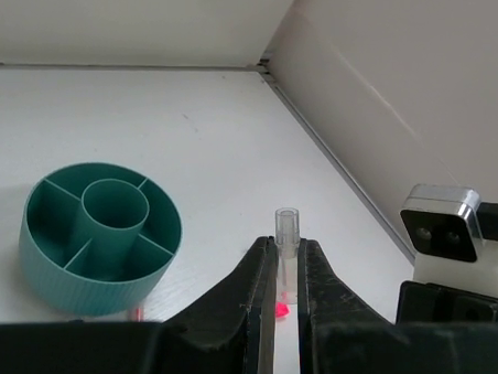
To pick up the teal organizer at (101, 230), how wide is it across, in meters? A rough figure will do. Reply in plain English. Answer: The estimated width of the teal organizer at (101, 230) is 0.14 m.
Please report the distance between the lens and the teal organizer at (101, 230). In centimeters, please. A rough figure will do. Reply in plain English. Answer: From the viewpoint of this photo, the teal organizer at (101, 230) is 40 cm away.
